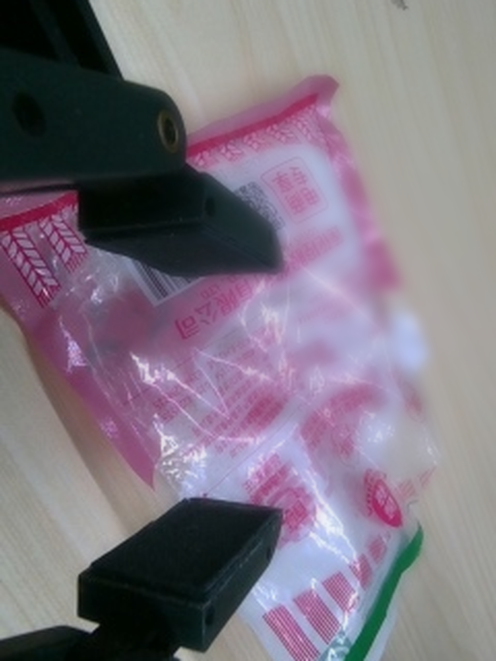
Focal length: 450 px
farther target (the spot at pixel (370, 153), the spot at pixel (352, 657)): The spot at pixel (370, 153).
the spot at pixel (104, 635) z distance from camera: 2.8 inches.
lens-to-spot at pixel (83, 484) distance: 6.1 inches.
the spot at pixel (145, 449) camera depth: 6.1 inches.
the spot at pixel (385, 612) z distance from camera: 7.2 inches.
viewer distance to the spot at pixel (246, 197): 7.0 inches.
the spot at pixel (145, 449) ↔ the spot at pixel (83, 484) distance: 1.0 inches.
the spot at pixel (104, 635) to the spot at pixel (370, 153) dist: 9.4 inches.
